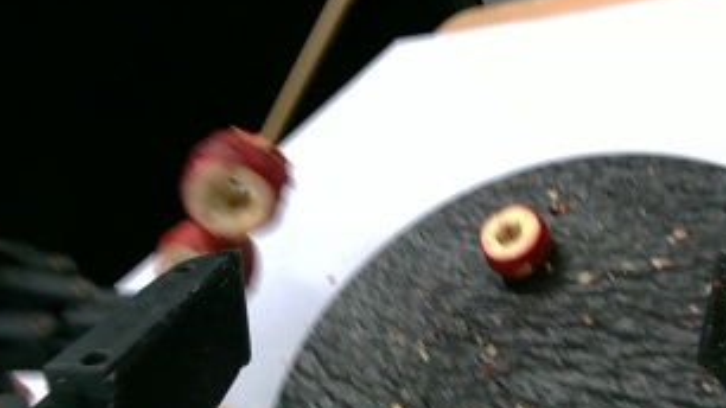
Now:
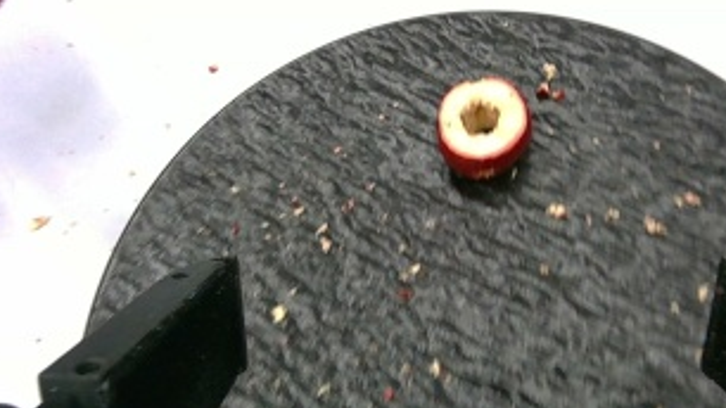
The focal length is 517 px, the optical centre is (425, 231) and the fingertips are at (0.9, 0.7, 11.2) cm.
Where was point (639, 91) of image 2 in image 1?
[618, 184]
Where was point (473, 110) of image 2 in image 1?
[503, 230]
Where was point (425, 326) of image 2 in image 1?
[508, 387]
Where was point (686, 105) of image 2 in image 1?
[653, 179]
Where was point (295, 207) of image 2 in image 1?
[399, 338]
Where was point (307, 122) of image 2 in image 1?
[399, 284]
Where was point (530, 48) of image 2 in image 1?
[537, 188]
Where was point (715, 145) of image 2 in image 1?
[682, 195]
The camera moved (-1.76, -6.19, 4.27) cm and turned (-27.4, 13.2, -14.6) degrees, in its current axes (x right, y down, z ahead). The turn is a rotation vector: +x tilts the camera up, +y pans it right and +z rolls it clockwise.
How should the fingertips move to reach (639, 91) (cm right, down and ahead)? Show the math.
Match in image 1: (618, 184)
Lens distortion: small
Without the rotation = (618, 184) rotated by (27.4, -13.2, 14.6) degrees = (548, -41)
Parallax in y = -41 - 91 = -132 px
Pixels from centre = -41 - 231 = -272 px
Depth = (focal length * move down - pixels from centre * move ahead) / parallax = (517 * (-6.19) - (-272) * 4.27) / (-132) = (-3200.23 - (-1161.44)) / (-132) = -2038.79 / (-132) = 15.4 cm
Right of the camera = (x - centre x) * depth / focal length = (639 - 425) * 15.4 / 517 = 6.4 cm
Down from the camera = (y - centre y) * depth / focal length = (91 - 231) * 15.4 / 517 = -4.2 cm
From the fingertips = (right, down, depth) - fingertips = (6.4, -4.2, 15.4) - (0.9, 0.7, 11.2) = (5.5, -4.9, 4.2) cm
Between the fingers? no
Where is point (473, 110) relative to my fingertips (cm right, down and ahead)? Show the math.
Match in image 1: (503, 230)
Lens distortion: small
Without the rotation = (503, 230) rotated by (27.4, -13.2, 14.6) degrees = (416, -28)
Parallax in y = -28 - 110 = -138 px
Pixels from centre = -28 - 231 = -259 px
Depth = (focal length * move down - pixels from centre * move ahead) / parallax = (517 * (-6.19) - (-259) * 4.27) / (-138) = (-3200.23 - (-1105.93)) / (-138) = -2094.3 / (-138) = 15.2 cm
Right of the camera = (x - centre x) * depth / focal length = (473 - 425) * 15.2 / 517 = 1.4 cm
Down from the camera = (y - centre y) * depth / focal length = (110 - 231) * 15.2 / 517 = -3.6 cm
From the fingertips = (right, down, depth) - fingertips = (1.4, -3.6, 15.2) - (0.9, 0.7, 11.2) = (0.5, -4.3, 4.0) cm
Between the fingers? no
